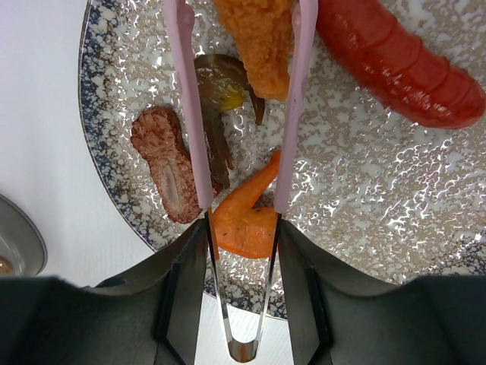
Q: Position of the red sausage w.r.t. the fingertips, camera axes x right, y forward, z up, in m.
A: [0.073, -0.025, 0.063]
